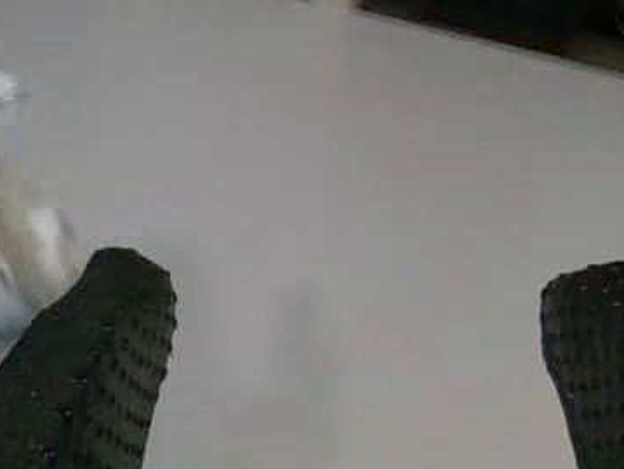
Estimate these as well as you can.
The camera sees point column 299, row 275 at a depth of 28 centimetres.
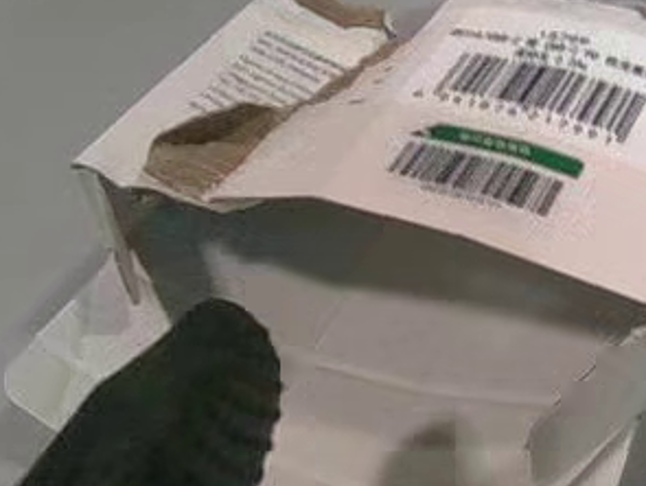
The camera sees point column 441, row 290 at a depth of 16 centimetres.
